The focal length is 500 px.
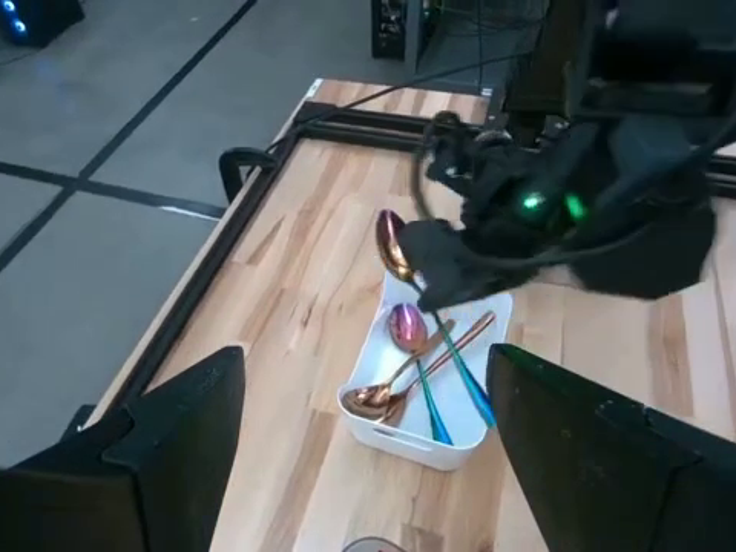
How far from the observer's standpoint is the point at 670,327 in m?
0.61

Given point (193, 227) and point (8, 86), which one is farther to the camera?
point (8, 86)

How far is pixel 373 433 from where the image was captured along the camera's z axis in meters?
0.48

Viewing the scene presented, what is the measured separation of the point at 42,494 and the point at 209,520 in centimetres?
4.8

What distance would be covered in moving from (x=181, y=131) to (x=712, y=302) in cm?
236.5

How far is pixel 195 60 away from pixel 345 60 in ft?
2.97

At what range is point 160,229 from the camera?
1.97 m

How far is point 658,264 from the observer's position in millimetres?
257

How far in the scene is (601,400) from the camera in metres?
0.08

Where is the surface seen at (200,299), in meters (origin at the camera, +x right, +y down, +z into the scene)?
(-0.226, 0.032, 0.649)

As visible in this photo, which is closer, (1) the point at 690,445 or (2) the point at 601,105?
(1) the point at 690,445

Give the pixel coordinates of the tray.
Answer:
(374, 356)

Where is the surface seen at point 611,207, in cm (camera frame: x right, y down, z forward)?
(11.5, -3.2, 24.5)

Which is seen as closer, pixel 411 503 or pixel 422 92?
pixel 411 503

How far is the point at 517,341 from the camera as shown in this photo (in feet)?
1.98

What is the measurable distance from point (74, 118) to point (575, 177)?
9.531ft

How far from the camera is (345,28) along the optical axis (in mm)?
3049

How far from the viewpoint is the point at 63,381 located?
60.58 inches
